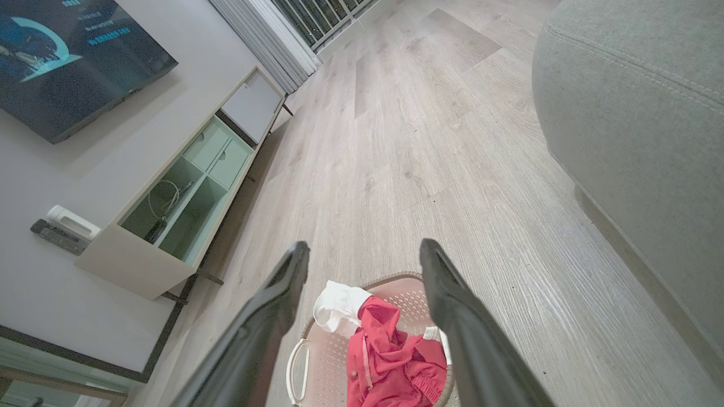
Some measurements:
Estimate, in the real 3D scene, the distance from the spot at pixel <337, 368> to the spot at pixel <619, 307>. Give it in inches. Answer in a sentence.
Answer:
The distance separating the spot at pixel <337, 368> and the spot at pixel <619, 307> is roughly 20.0 in.
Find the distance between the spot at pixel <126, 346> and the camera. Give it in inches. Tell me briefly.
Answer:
The spot at pixel <126, 346> sits 48.9 in from the camera.
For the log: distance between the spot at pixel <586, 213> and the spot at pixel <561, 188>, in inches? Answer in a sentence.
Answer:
The segment joining the spot at pixel <586, 213> and the spot at pixel <561, 188> has a length of 3.3 in.
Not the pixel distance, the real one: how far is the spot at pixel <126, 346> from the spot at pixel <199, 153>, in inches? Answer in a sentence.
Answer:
The segment joining the spot at pixel <126, 346> and the spot at pixel <199, 153> has a length of 39.3 in.
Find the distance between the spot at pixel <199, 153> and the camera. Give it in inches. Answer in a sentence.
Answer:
The spot at pixel <199, 153> appears at a camera distance of 62.3 in.
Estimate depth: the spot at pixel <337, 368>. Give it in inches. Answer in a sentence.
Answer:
The spot at pixel <337, 368> lies at roughly 23.2 in from the camera.
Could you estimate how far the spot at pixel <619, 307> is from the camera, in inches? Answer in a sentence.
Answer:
The spot at pixel <619, 307> is at a depth of 16.3 in.
